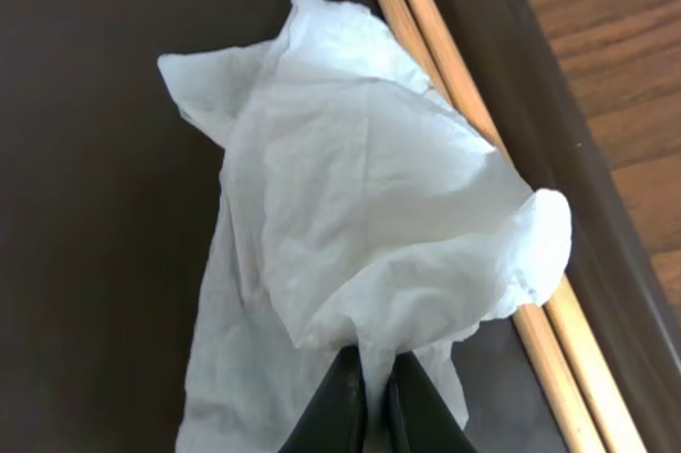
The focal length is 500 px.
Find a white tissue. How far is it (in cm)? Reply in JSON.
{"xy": [391, 241], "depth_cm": 10.1}
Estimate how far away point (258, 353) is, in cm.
10.3
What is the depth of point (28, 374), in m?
0.105
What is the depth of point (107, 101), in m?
0.116
